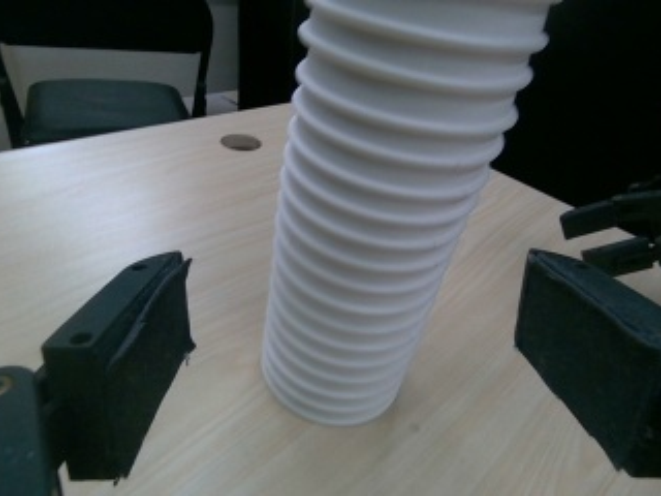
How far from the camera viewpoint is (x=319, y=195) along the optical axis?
181 mm

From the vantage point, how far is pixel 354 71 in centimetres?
15.4

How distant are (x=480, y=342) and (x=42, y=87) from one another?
127.8 cm

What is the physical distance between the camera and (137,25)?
3.003 feet

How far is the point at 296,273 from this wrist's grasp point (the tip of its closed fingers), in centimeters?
9.8

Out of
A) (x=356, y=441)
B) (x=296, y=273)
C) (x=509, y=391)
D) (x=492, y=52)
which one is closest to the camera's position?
(x=492, y=52)

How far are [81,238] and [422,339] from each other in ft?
0.901

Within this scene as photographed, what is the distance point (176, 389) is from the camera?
256 mm

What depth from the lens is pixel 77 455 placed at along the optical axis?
2.63 inches

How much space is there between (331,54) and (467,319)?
254 mm

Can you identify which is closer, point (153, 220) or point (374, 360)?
point (374, 360)

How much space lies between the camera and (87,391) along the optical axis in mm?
63

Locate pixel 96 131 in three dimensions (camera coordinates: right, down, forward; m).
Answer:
(-0.546, -0.272, 1.015)

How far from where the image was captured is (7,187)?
385 millimetres

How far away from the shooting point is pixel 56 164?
42.8cm

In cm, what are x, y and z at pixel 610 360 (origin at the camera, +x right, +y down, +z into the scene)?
(4.5, 1.8, 7.3)

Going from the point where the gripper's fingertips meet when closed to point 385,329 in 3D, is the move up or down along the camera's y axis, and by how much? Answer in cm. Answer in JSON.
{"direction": "down", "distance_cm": 3.1}

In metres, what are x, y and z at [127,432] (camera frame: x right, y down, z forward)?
(-0.033, 0.030, 0.071)

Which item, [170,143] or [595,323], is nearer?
[595,323]

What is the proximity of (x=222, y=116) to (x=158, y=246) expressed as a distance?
0.967 feet

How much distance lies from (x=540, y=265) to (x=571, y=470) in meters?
0.231

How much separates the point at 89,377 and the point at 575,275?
0.275ft

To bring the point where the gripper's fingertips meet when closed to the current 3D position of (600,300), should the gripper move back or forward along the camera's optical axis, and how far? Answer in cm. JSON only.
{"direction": "back", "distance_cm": 3.7}

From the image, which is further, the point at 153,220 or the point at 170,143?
the point at 170,143

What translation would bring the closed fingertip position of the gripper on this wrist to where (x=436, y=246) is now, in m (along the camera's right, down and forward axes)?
(0.040, -0.008, 0.076)

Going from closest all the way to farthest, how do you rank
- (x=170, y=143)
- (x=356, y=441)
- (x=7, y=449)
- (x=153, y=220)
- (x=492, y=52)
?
1. (x=7, y=449)
2. (x=492, y=52)
3. (x=356, y=441)
4. (x=153, y=220)
5. (x=170, y=143)

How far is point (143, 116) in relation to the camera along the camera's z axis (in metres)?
1.106
